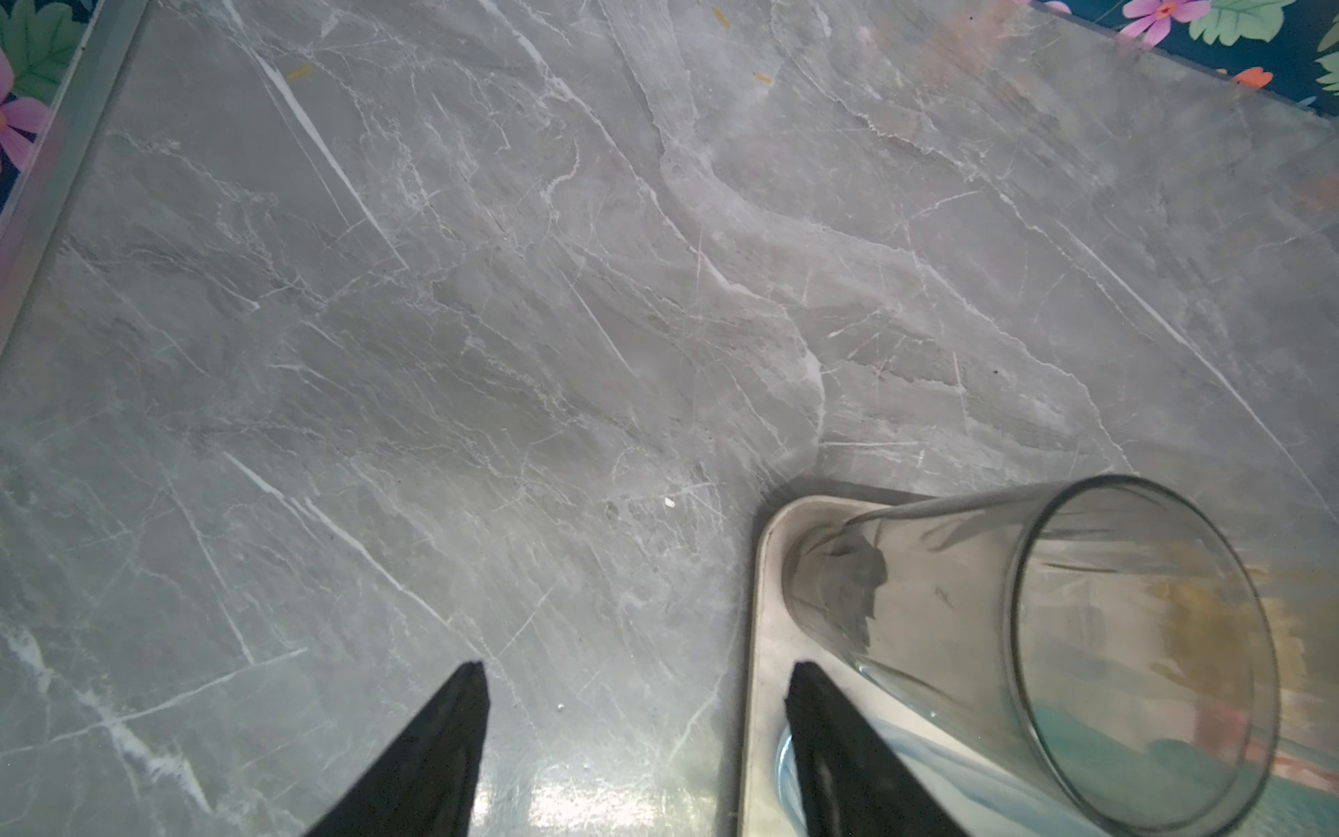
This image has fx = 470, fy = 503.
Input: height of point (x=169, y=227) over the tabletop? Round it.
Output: about 0 cm
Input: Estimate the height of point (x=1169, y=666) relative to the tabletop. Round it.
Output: about 13 cm
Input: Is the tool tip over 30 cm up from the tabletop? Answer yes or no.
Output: no
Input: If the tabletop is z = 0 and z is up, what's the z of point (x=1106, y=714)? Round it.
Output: about 11 cm
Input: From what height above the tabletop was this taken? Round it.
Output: about 24 cm
